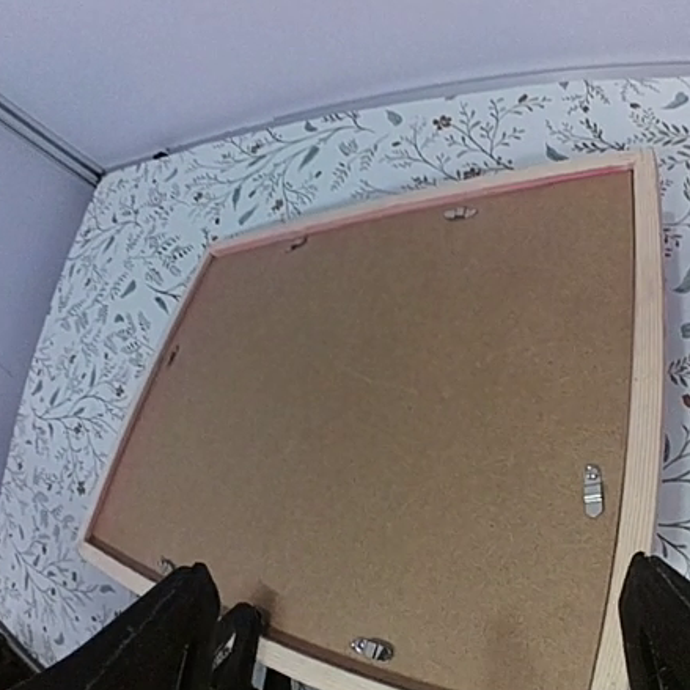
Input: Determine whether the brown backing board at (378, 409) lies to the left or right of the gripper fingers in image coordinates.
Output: Left.
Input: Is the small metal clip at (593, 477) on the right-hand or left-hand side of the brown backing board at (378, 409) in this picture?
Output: Right.
